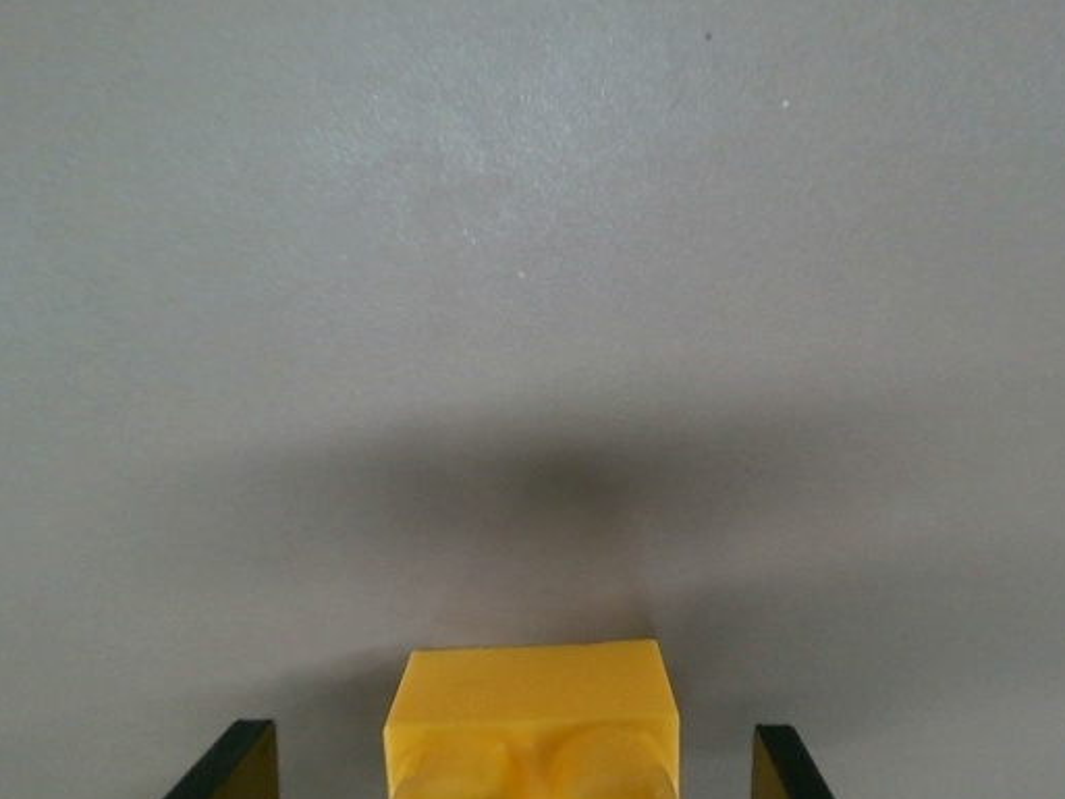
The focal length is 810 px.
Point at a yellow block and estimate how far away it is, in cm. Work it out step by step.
Location: (536, 748)
Edges: (390, 777), (678, 763)
Apparent size = √((678 - 390)² + (777 - 763)²) = 288 px
Physical size ≈ 6.0 cm
Distance = focal length · physical size / apparent size = 810 · 6.0 / 288 = 16.9 cm
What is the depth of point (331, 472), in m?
0.189
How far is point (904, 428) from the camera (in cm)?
19.4
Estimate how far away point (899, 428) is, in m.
0.194
